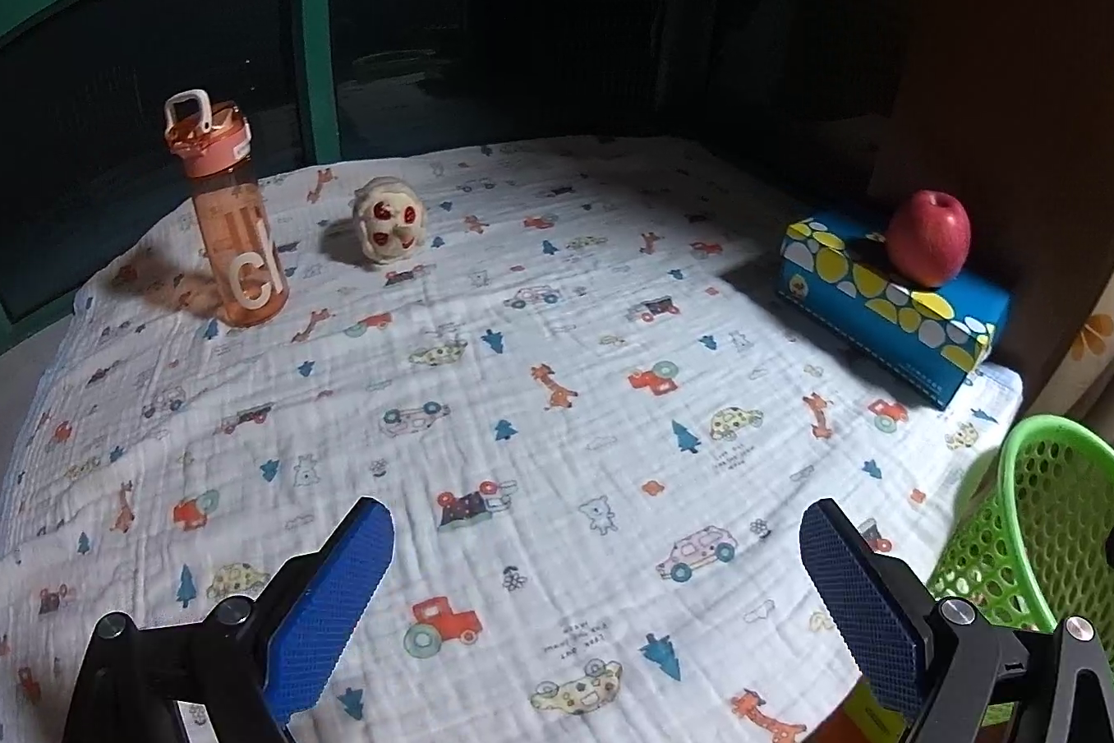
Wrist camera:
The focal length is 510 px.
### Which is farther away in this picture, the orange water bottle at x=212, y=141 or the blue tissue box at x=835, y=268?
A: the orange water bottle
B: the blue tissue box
B

